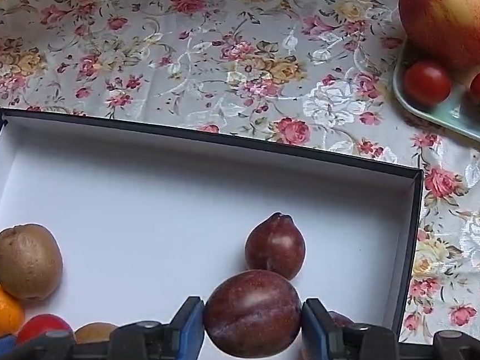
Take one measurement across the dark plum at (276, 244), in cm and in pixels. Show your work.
True size ≈ 3.3 cm
Edges: (248, 236), (305, 252)
Size in the image = √((305 - 248)² + (252 - 236)²) = 59 px
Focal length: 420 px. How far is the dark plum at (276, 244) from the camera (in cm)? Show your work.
Depth = focal length · true size / size in the image = 420 · 3.3 / 59 = 23.5 cm
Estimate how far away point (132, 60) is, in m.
0.33
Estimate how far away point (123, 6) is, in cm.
33.0
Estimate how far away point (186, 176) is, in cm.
28.3
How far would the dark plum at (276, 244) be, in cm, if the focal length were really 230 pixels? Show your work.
Depth = focal length · true size / size in the image = 230 · 3.3 / 59 = 12.9 cm
